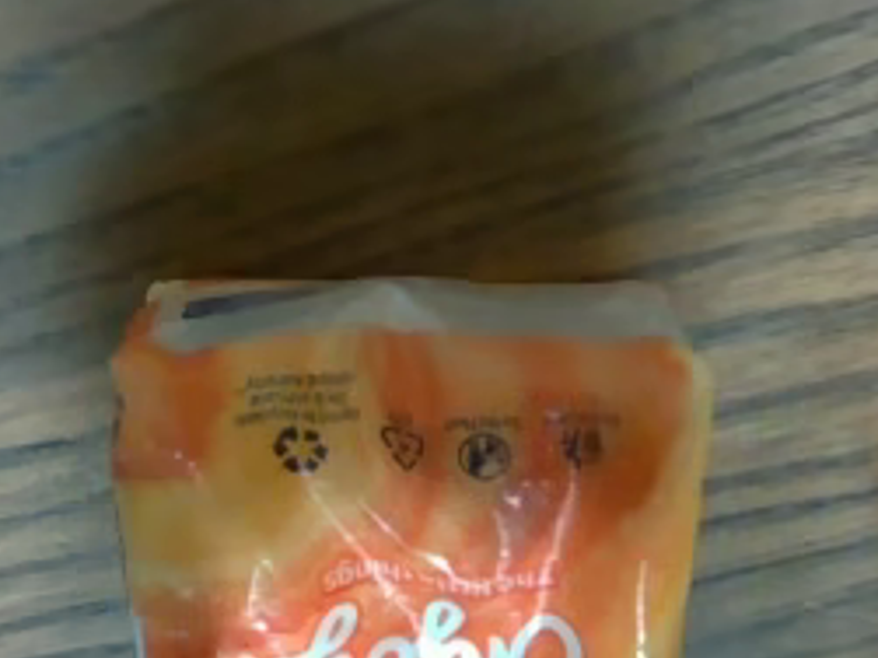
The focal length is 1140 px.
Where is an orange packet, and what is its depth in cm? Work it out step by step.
Pixel: (411, 449)
Edge pixels: (138, 630), (680, 630)
Size in the image = 680 - 138 = 542 px
Actual size ~ 4.3 cm
Distance = focal length * actual size / size in the image = 1140 * 4.3 / 542 = 9.0 cm
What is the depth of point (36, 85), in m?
0.11
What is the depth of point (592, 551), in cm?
8.8
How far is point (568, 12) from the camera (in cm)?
11.1
